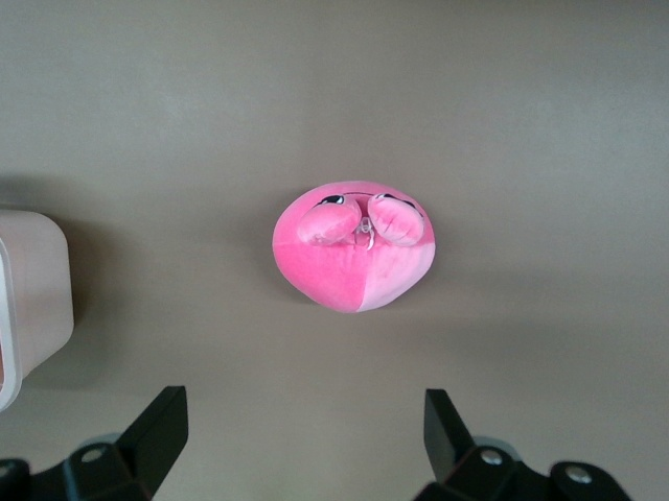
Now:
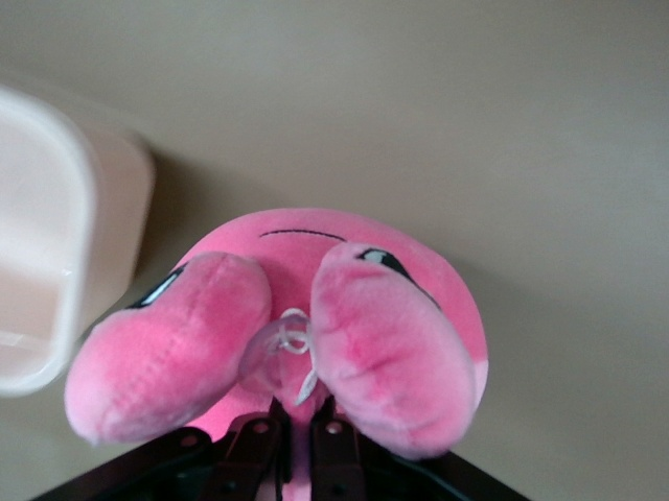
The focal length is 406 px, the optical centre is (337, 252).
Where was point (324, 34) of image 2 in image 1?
[152, 107]
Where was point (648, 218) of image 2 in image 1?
[434, 158]
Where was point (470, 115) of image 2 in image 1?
[273, 128]
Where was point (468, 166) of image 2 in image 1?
[287, 164]
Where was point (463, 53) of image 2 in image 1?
[251, 88]
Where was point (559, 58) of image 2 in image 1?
[317, 70]
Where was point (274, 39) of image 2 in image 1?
[120, 121]
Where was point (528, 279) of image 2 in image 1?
hidden
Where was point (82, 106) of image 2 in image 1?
out of view
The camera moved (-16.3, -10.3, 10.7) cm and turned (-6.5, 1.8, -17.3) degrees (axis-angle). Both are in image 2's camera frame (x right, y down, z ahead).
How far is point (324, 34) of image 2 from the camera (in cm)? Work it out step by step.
In image 1: (152, 107)
Lens distortion: small
With the camera's turn undone = (152, 107) rotated by (6.5, -1.8, 17.3) degrees = (188, -4)
Disparity in x = 188 - 324 = -136 px
Pixels from centre = 188 - 337 = -149 px
Depth = (focal length × move right - pixels from centre × move ahead) / disparity = (406 × (-16.3) - (-149) × 10.7) / (-136) = (-6617.8 - (-1594.3)) / (-136) = -5023.5 / (-136) = 36.9 cm
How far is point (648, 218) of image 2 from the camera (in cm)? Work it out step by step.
In image 1: (434, 158)
Lens distortion: small
With the camera's turn undone = (434, 158) rotated by (6.5, -1.8, 17.3) degrees = (454, 142)
Disparity in x = 454 - 648 = -194 px
Pixels from centre = 454 - 337 = 117 px
Depth = (focal length × move right - pixels from centre × move ahead) / disparity = (406 × (-16.3) - 117 × 10.7) / (-194) = (-6617.8 - 1251.9) / (-194) = -7869.7 / (-194) = 40.6 cm
